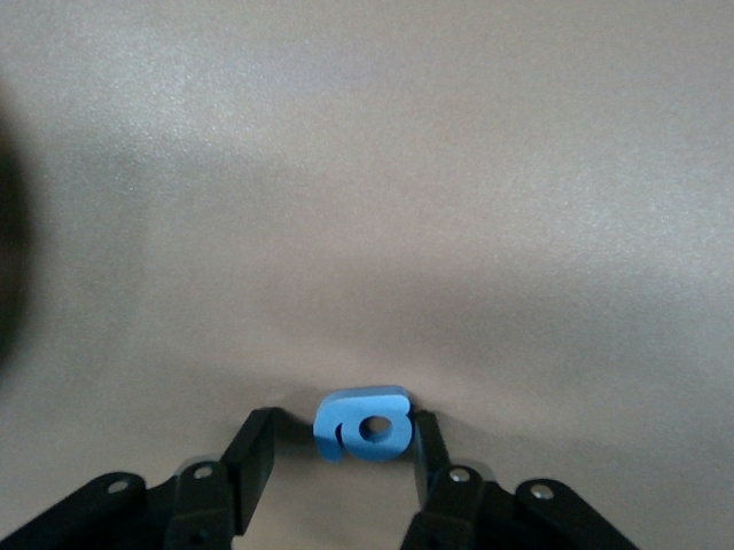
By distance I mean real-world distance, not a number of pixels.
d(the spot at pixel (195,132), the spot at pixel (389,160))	6.3 centimetres
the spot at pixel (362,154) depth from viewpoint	14.2 centimetres
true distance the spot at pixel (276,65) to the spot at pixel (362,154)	3.8 centimetres
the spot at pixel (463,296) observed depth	14.8 centimetres
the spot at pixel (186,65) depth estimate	13.9 centimetres
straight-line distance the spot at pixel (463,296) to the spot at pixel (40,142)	14.7 centimetres
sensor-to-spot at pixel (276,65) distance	13.8 centimetres
